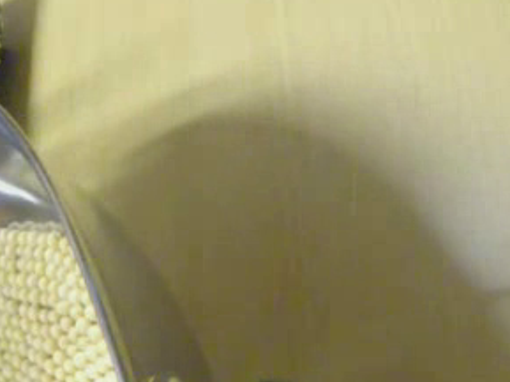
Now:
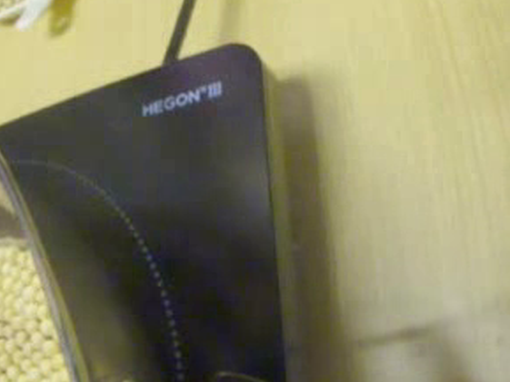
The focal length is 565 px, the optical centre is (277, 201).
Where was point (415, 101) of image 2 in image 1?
out of view
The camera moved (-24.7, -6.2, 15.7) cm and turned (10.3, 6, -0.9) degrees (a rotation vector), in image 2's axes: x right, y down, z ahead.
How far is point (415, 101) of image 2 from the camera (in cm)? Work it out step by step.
Same point in image 1: out of view, so can't triangulate
Estimated depth ~ 22.5 cm
